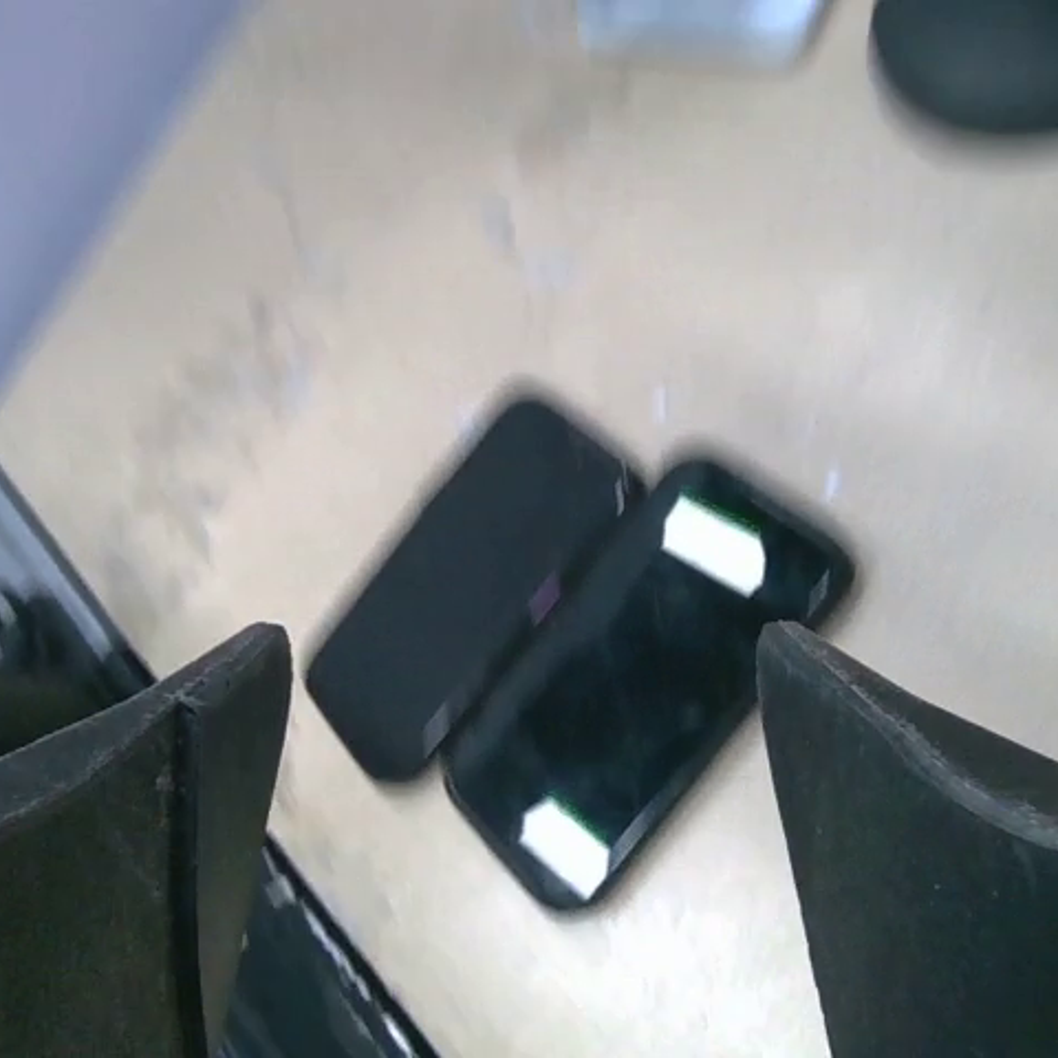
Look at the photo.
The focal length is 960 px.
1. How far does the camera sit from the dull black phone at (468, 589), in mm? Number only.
355
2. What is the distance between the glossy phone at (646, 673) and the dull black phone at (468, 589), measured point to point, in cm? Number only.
7.8
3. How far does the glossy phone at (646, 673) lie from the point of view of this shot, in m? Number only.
0.313
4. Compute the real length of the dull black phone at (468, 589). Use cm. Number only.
14.9
